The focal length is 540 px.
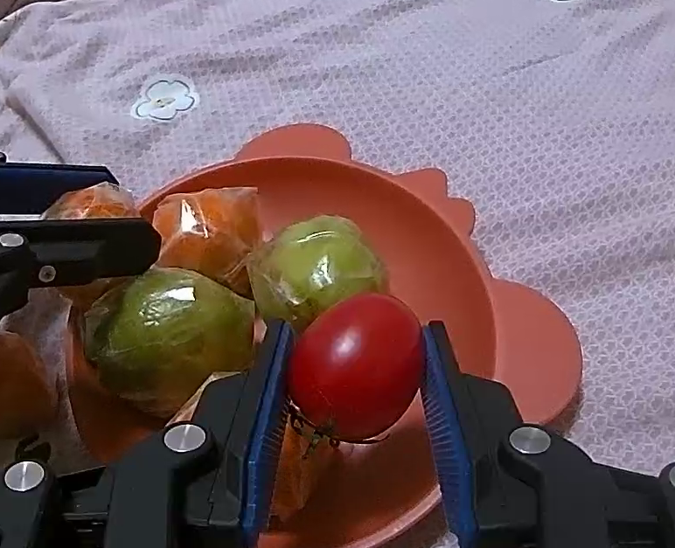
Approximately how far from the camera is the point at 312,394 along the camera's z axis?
0.336ft

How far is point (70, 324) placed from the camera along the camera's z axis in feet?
0.566

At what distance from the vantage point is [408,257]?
6.85 inches

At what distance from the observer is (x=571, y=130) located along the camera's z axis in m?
0.202

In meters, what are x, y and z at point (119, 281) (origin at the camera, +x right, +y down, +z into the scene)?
(-0.067, 0.004, 0.156)

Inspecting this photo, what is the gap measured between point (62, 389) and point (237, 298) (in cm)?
8.2

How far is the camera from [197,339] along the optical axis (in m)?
0.147

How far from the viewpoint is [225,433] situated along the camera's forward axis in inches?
3.24

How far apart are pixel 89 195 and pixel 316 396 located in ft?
0.351

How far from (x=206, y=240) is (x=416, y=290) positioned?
0.069 m

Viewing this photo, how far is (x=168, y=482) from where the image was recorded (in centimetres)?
6.8

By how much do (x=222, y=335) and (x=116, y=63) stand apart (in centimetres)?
20.4

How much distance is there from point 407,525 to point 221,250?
10.1cm

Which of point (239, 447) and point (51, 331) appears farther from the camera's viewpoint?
point (51, 331)

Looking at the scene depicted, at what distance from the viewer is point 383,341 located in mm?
106

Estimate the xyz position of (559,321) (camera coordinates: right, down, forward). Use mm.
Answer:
(62, 14, 141)

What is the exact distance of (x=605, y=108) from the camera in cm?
20.7

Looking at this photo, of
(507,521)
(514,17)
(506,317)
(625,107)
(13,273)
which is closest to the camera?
(507,521)

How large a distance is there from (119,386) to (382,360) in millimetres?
88

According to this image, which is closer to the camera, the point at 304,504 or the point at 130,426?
the point at 304,504

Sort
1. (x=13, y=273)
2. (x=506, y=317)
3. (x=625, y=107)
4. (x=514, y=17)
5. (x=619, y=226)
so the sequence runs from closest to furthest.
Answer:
(x=13, y=273) < (x=506, y=317) < (x=619, y=226) < (x=625, y=107) < (x=514, y=17)

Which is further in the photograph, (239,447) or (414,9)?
(414,9)

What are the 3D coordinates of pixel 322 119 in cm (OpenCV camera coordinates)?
(-0.7, -6.8, 23.1)
